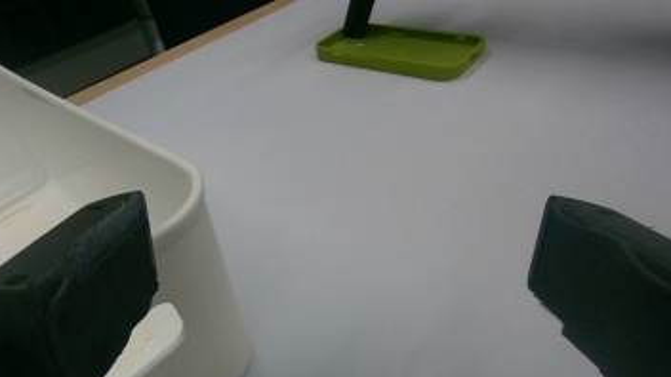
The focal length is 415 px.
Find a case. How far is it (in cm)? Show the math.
Pixel: (404, 52)
Opposite edges: (319, 42), (475, 59)
Apparent span = sqrt((475 - 319)^2 + (59 - 42)^2) = 157 px
True span ≈ 15.7 cm
Depth = focal length * true span / apparent span = 415 * 15.7 / 157 = 41.5 cm
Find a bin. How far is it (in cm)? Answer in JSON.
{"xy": [166, 172], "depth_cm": 13.7}
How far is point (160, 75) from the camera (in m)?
0.452
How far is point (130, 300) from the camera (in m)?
0.080
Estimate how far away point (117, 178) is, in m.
0.180
